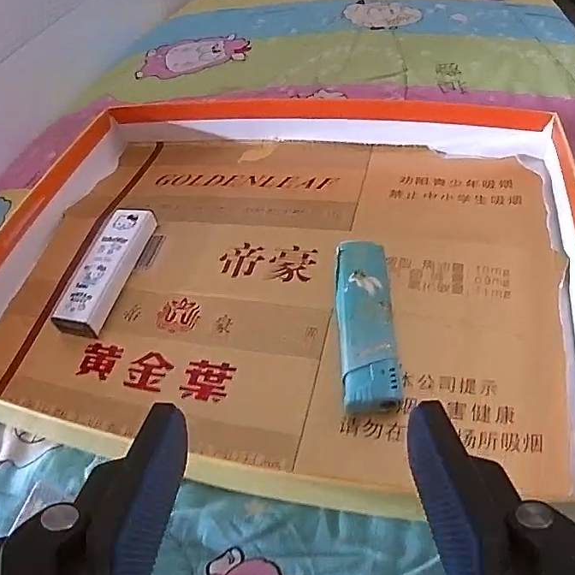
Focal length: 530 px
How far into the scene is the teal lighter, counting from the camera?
195 millimeters.
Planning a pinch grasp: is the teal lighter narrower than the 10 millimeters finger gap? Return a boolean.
False
